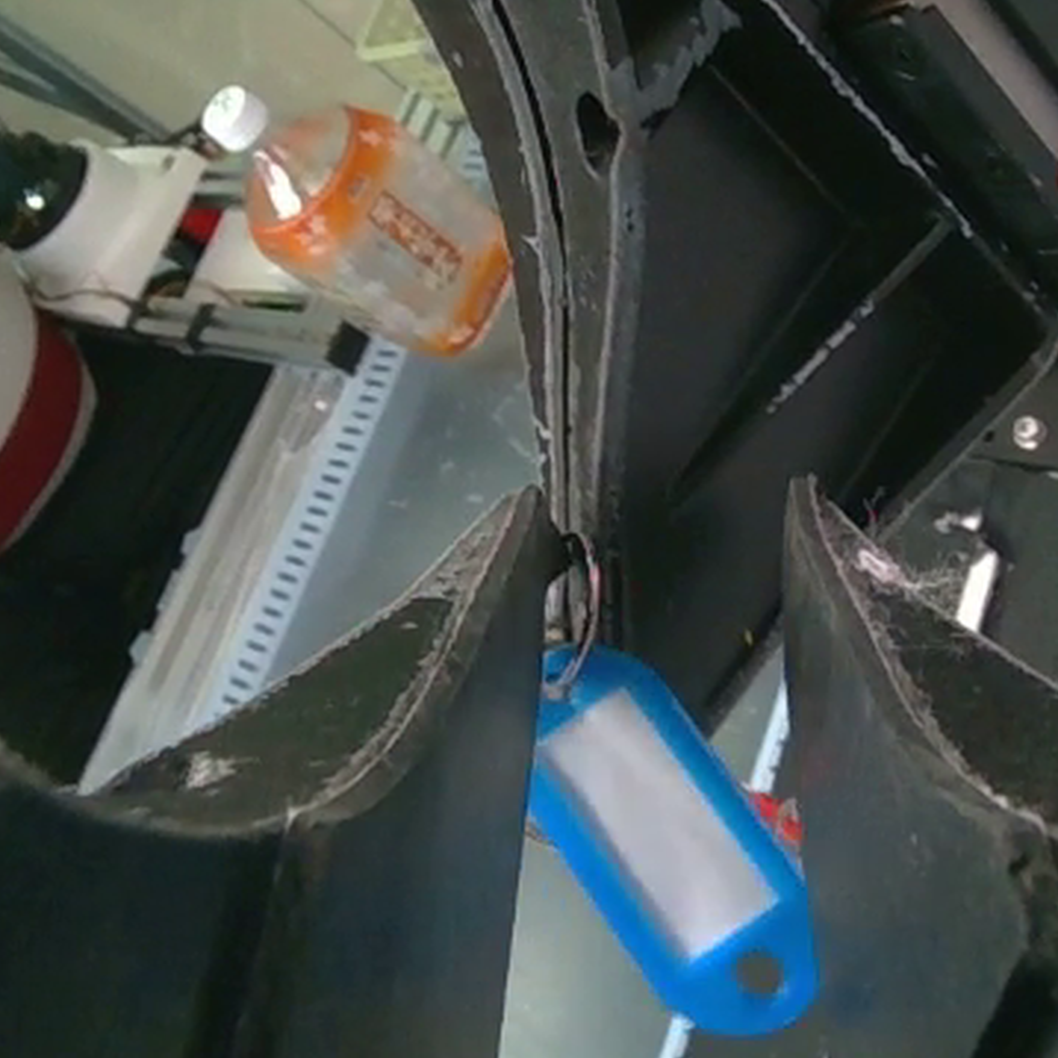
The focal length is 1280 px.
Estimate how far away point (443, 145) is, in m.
0.880
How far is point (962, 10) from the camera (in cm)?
14.1
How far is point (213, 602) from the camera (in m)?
0.798
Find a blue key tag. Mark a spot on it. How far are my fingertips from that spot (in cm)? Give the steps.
Where the fingertips would meet: pixel (663, 513), depth ≈ 14.9 cm
Blue key tag: pixel (643, 811), depth ≈ 14.7 cm
Ahead = object depth - fingertip depth = 14.7 - 14.9 = -0.2 cm
Right of the fingertips ≈ -0.2 cm
Down from the fingertips ≈ 3.4 cm
Total distance = sqrt(ahead^2 + right^2 + down^2) = sqrt((-0.2)^2 + (-0.2)^2 + 3.4^2) = 3.4 cm
